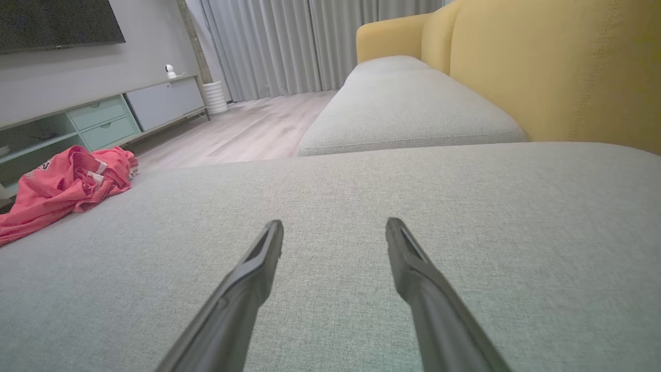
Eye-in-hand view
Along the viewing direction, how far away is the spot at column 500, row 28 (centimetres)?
71.6 cm, roughly.
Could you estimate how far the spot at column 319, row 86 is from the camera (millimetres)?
Roughly 3540 mm.
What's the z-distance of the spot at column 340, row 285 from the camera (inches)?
7.9 in or so.
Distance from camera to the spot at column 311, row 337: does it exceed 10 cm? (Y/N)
Y.
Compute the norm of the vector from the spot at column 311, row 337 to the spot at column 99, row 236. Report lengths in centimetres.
Around 32.6 cm, point to point.
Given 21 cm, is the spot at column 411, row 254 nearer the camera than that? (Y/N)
Y.
